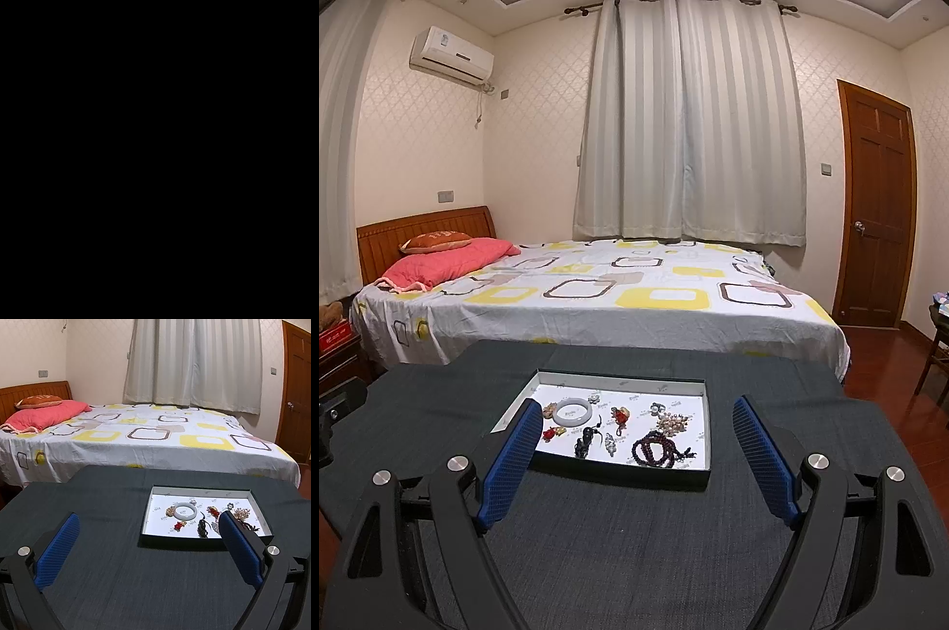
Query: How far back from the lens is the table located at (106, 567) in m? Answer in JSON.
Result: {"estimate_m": 0.32}
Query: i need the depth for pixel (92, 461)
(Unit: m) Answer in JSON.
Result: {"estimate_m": 0.81}
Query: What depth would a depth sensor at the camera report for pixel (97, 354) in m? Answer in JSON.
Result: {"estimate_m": 1.80}
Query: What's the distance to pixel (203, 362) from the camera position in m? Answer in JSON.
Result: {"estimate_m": 1.65}
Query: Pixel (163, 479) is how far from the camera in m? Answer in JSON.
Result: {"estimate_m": 0.68}
